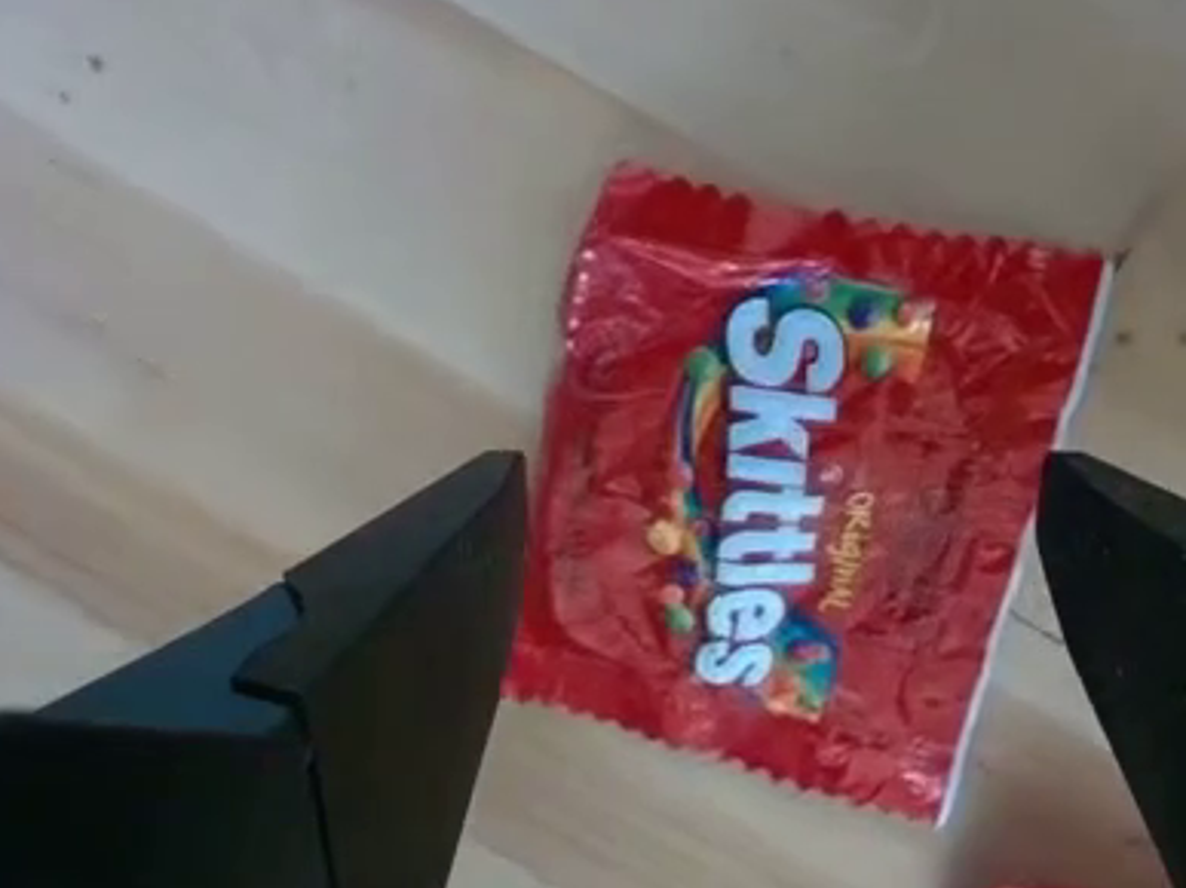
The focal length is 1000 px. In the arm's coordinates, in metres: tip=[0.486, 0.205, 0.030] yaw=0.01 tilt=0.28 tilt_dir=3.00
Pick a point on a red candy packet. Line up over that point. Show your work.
Red candy packet: pixel (819, 378)
Where the gripper would land: (841, 437)
Offset right in the picture ≈ -0.003 m
Offset up in the picture ≈ 0.008 m
Picture right, in the arm's axes = (cos(yaw), sin(yaw)) = (cos(0.01), sin(0.01)) = (1.000, 0.010)
Picture up, in the arm's axes = (-sin(yaw), cos(yaw)) = (-0.010, 1.000)
Move = offset right × picture right + offset up × picture up = -0.003 × (1.000, 0.010) + 0.008 × (-0.010, 1.000) = (-0.003, 0.008) m
Target = tip + move = (0.486, 0.205) + (-0.003, 0.008) = (0.483, 0.213) m
Length of the move = √((-0.003)² + 0.008²) = 0.009 m
Lined up already (within 0.02 m)? 0.009 < 0.02, so yes
